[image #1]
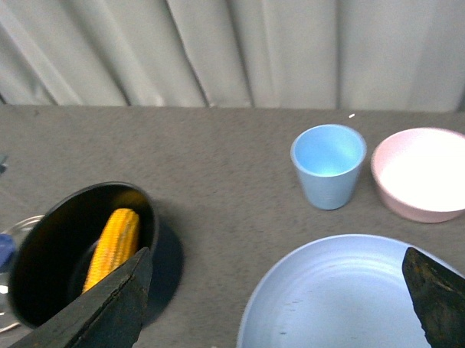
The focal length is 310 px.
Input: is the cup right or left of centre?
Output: right
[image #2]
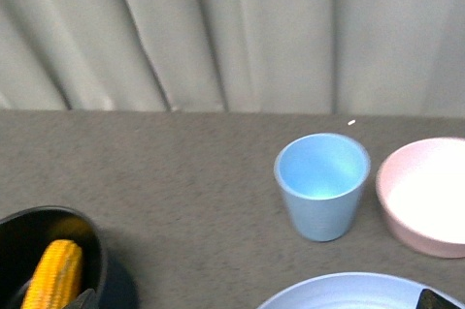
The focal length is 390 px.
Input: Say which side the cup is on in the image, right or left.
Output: right
